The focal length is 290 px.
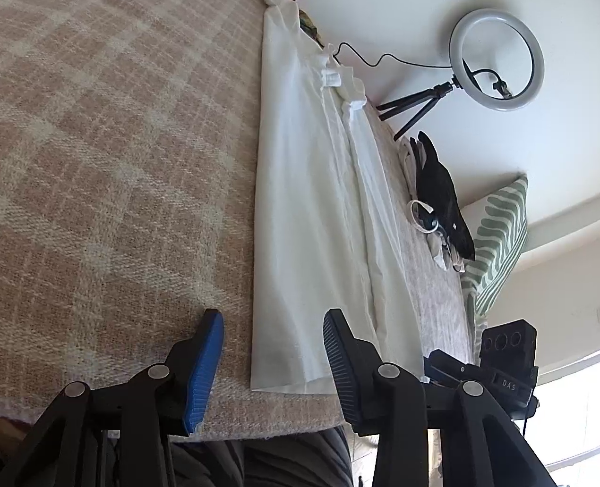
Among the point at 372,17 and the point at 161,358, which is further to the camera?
the point at 372,17

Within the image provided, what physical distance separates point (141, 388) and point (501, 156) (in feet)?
3.505

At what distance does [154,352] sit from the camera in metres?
0.093

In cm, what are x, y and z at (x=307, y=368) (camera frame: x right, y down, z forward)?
(0.5, 6.8, 14.8)

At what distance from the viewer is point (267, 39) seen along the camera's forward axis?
256 mm

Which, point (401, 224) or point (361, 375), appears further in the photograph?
point (401, 224)

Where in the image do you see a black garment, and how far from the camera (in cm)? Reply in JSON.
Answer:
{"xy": [442, 192], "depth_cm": 49.7}

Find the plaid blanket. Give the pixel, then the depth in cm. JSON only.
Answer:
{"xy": [67, 140], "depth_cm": 8.5}

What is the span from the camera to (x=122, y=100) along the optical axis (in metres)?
0.110

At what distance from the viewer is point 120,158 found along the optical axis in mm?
104

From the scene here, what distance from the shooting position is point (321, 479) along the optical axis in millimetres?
205

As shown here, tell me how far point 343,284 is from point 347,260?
0.064 feet

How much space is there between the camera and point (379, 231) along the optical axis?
295 millimetres

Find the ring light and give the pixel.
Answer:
(497, 60)

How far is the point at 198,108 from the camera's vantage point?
0.151 m

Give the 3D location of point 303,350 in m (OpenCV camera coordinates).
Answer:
(0.003, 0.058, 0.150)

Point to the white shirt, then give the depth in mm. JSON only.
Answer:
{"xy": [308, 230], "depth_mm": 190}

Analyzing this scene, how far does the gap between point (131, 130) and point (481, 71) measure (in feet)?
2.284

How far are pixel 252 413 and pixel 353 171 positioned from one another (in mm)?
249

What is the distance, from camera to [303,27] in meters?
0.426

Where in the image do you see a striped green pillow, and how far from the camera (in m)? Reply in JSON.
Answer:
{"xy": [499, 239], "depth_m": 0.848}

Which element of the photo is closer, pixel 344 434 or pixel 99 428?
pixel 99 428
